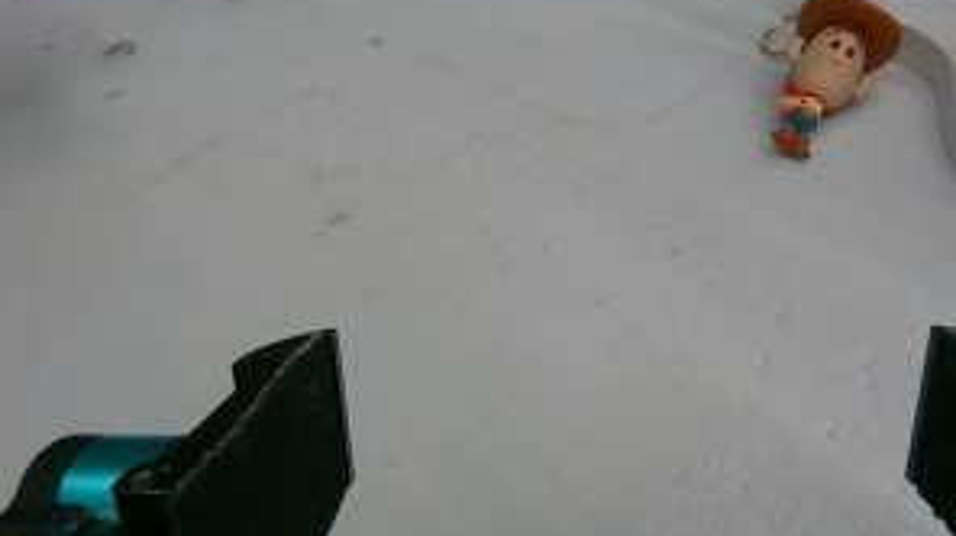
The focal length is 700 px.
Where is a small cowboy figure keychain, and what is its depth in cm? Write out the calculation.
Location: (847, 40)
Opposite edges: (786, 50), (858, 98)
Span in pixels = √((858 - 786)² + (98 - 50)²) = 87 px
Physical span ≈ 3.4 cm
Distance = focal length × physical span / span in pixels = 700 × 3.4 / 87 = 27.4 cm
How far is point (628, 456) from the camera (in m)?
0.184
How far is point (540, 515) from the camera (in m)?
0.175
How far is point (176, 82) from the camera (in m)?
0.359
